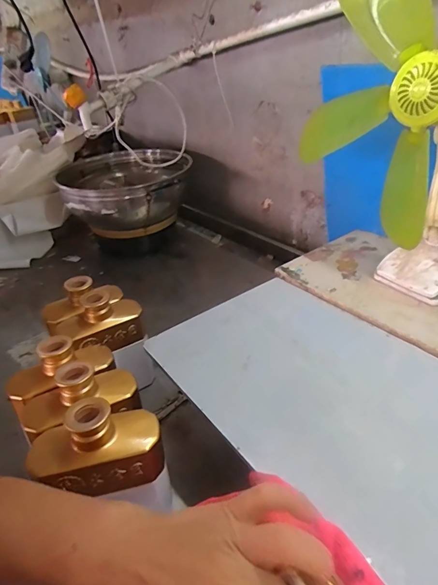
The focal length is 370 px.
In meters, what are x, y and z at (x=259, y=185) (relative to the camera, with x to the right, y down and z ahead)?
(0.090, -0.235, 0.812)

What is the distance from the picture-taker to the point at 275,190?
0.793 metres

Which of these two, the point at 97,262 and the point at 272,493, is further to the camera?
the point at 97,262

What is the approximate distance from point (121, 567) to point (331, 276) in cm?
43.7

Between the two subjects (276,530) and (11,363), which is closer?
(276,530)

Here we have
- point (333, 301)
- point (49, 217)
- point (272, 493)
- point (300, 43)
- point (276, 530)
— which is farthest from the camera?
point (49, 217)

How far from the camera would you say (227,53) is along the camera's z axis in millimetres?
676

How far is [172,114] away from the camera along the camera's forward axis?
960 millimetres

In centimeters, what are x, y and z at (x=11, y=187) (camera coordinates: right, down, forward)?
(-46.9, -23.6, 83.5)

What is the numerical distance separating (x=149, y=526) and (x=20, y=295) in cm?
68.0

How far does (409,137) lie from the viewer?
0.399 meters

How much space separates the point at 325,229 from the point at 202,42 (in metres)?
0.452

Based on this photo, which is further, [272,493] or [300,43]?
[300,43]

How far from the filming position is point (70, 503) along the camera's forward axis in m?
0.246

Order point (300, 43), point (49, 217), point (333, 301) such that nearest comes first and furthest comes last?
point (333, 301)
point (300, 43)
point (49, 217)

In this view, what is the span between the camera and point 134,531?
0.221 meters

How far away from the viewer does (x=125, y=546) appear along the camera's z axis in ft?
0.700

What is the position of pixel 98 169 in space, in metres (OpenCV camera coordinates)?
(-0.303, -0.309, 0.929)

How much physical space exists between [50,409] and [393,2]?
1.794 feet

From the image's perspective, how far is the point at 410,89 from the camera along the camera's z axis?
0.373m

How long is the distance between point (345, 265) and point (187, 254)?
0.454 m

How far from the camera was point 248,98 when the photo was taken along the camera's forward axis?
724 mm

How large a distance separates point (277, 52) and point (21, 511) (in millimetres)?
711
